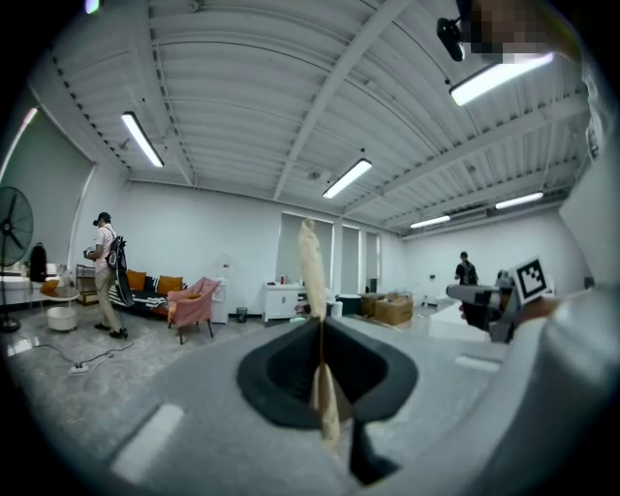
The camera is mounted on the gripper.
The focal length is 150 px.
Which is the far one, the spot at pixel column 398, row 214 or the spot at pixel column 238, row 195? Answer in a sentence. Answer: Between the spot at pixel column 398, row 214 and the spot at pixel column 238, row 195, the object deeper in the scene is the spot at pixel column 398, row 214.
Need to know the nearer one: the spot at pixel column 327, row 224 or the spot at pixel column 272, row 189. Answer in a sentence. Answer: Measured from the camera, the closer of the spot at pixel column 327, row 224 and the spot at pixel column 272, row 189 is the spot at pixel column 272, row 189.
Tell me the distance from the viewpoint to the spot at pixel column 380, row 229. Answer in a sentence. Answer: In this image, the depth of the spot at pixel column 380, row 229 is roughly 4.95m.
How far from the spot at pixel column 272, row 189 is the spot at pixel column 296, row 222? Answer in a sentence. Answer: In the real scene, the spot at pixel column 296, row 222 and the spot at pixel column 272, row 189 are separated by 1.02m, point to point.
Which is closer to where the photo was taken from, the spot at pixel column 319, row 128 or the spot at pixel column 296, row 222? Answer in a sentence. Answer: From the camera's viewpoint, the closer of the spot at pixel column 319, row 128 and the spot at pixel column 296, row 222 is the spot at pixel column 319, row 128.
Estimate the real-world distance between the spot at pixel column 327, row 224 and the spot at pixel column 380, row 229. Answer in a sentence. Answer: The actual distance between the spot at pixel column 327, row 224 and the spot at pixel column 380, row 229 is close to 2.08m.
